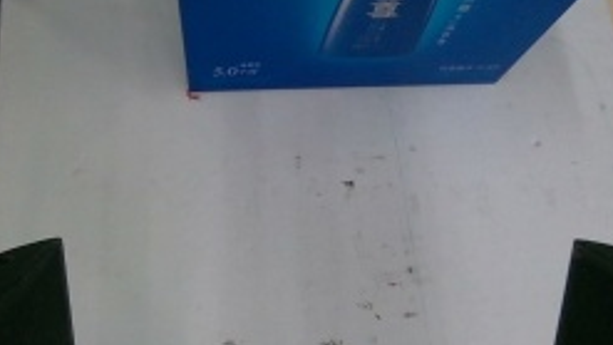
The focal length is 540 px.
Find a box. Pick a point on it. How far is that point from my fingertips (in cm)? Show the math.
Where the fingertips would meet: pixel (304, 261), depth ≈ 11.2 cm
Box: pixel (316, 8), depth ≈ 32.3 cm
Ahead = object depth - fingertip depth = 32.3 - 11.2 = 21.1 cm
Right of the fingertips ≈ 2.4 cm
Down from the fingertips ≈ -14.0 cm
Total distance = √(ahead² + right² + down²) = √(21.1² + 2.4² + (-14.0)²) = 25.4 cm
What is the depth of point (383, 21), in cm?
33.8
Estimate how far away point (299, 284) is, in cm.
37.6
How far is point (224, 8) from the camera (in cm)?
31.8
